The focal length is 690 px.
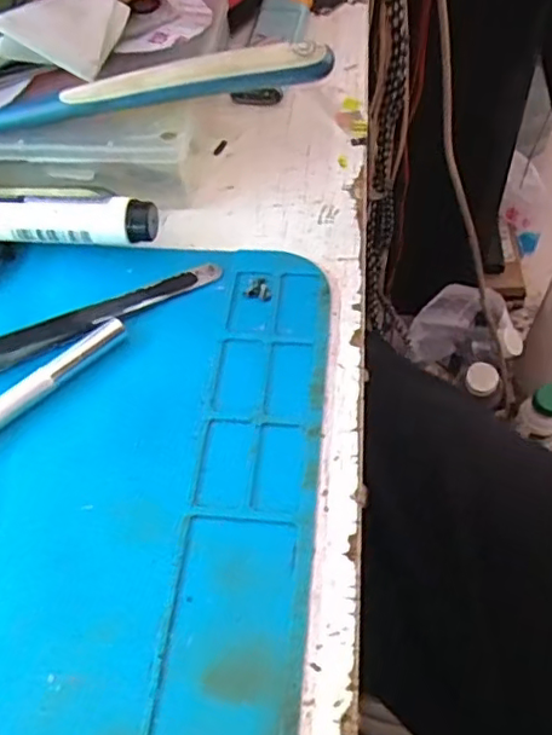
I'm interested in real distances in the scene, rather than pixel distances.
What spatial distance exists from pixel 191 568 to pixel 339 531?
3.8 cm

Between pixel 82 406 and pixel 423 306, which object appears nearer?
pixel 82 406

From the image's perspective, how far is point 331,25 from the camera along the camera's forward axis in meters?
0.315

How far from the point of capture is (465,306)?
1.005 m

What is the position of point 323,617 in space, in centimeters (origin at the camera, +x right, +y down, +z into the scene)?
(1.1, 5.8, 16.8)

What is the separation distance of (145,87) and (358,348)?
0.116 meters

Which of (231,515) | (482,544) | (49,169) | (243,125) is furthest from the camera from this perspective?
(482,544)

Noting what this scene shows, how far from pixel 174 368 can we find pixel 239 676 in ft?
0.283

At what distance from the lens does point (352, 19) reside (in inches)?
12.47

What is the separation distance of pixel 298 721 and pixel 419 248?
846mm

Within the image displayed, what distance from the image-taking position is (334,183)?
0.250 m

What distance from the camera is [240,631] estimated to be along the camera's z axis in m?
0.166

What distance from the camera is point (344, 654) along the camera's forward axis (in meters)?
0.163

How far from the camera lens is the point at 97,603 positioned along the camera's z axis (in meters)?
0.172

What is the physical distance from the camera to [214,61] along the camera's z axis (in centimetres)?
23.1

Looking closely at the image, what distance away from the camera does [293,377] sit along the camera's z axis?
20.3cm

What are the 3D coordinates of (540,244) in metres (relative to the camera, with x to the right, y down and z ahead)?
(0.507, -0.237, 1.311)

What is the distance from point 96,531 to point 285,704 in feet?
0.204

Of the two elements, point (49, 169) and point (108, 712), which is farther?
point (49, 169)

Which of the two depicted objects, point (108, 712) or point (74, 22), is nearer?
point (108, 712)

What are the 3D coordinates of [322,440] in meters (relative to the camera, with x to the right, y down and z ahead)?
(0.013, 0.020, 0.193)

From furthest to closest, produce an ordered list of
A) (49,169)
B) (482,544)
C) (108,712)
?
(482,544)
(49,169)
(108,712)
